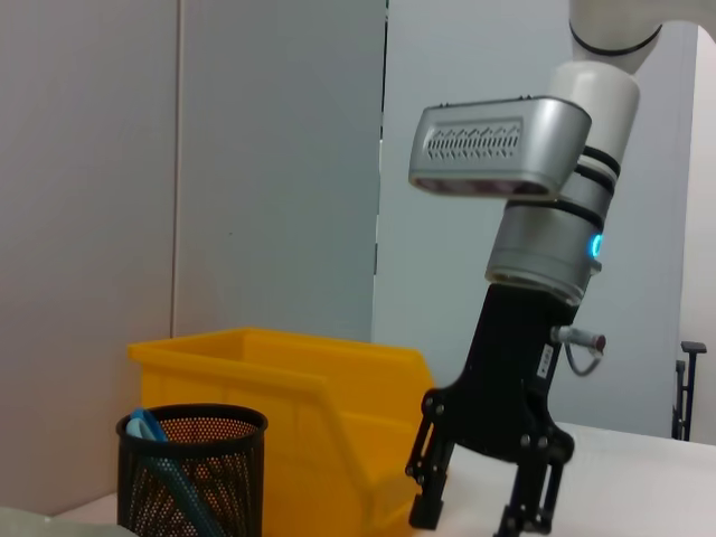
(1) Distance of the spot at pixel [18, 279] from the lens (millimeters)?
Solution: Roughly 467 millimeters from the viewpoint.
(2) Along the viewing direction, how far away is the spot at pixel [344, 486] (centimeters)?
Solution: Looks like 43.6 centimeters.
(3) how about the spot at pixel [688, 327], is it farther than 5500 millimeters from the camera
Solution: no
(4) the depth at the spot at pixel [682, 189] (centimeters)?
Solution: I'd say 85.9 centimeters.
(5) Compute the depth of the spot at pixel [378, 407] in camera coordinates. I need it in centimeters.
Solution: 56.3 centimeters or so.
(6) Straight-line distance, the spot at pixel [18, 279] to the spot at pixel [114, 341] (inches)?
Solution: Just about 3.9 inches.
